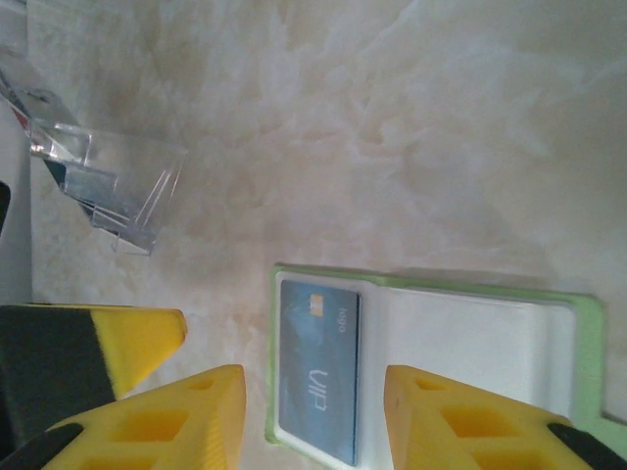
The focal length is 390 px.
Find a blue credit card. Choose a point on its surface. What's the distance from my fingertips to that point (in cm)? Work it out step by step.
Where the fingertips would meet: pixel (316, 384), depth ≈ 9.3 cm
Blue credit card: pixel (318, 340), depth ≈ 19.8 cm
Ahead = object depth − fingertip depth = 19.8 − 9.3 = 10.5 cm
Right of the fingertips ≈ 0.2 cm
Down from the fingertips ≈ 1.6 cm
Distance = √(ahead² + right² + down²) = √(10.5² + 0.2² + 1.6²) = 10.6 cm
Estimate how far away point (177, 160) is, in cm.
29.6
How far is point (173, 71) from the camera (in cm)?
29.9
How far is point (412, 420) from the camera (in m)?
0.070
